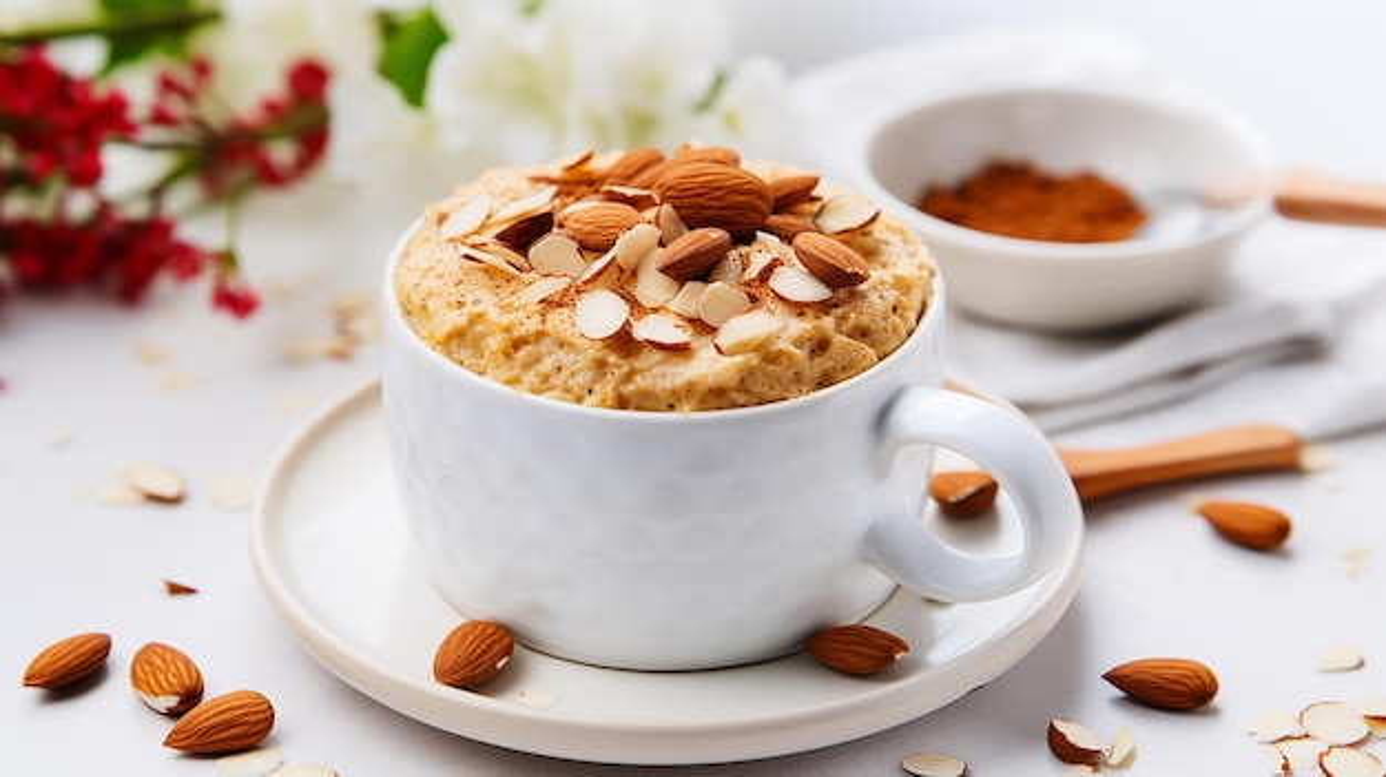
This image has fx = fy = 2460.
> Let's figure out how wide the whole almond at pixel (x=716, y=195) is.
Somewhere near 0.5 in.
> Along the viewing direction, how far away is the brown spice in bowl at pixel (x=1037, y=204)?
26.2 in from the camera.
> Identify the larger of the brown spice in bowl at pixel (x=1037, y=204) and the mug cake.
I'd go with the mug cake.
